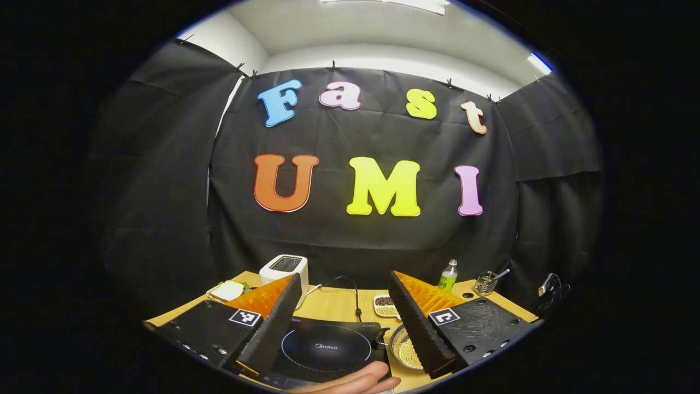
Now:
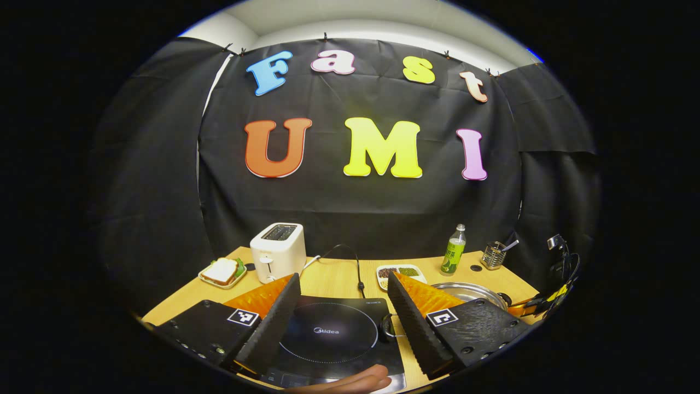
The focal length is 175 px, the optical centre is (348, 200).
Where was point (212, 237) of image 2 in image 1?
[218, 261]
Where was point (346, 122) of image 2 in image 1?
[351, 162]
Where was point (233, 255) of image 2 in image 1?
[239, 279]
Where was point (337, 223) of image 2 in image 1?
[339, 256]
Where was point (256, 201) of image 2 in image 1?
[263, 231]
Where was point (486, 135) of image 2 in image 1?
[484, 169]
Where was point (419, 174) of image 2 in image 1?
[417, 212]
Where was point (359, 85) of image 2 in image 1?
[363, 121]
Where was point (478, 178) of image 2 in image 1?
[473, 214]
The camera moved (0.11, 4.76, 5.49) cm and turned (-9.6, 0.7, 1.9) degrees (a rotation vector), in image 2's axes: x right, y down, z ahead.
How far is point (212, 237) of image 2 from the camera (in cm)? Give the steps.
Match in image 1: (218, 261)
Lens distortion: too large to triangulate
Depth ≈ 65.7 cm
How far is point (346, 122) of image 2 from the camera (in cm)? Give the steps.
Match in image 1: (351, 162)
Lens distortion: too large to triangulate
Depth ≈ 66.1 cm
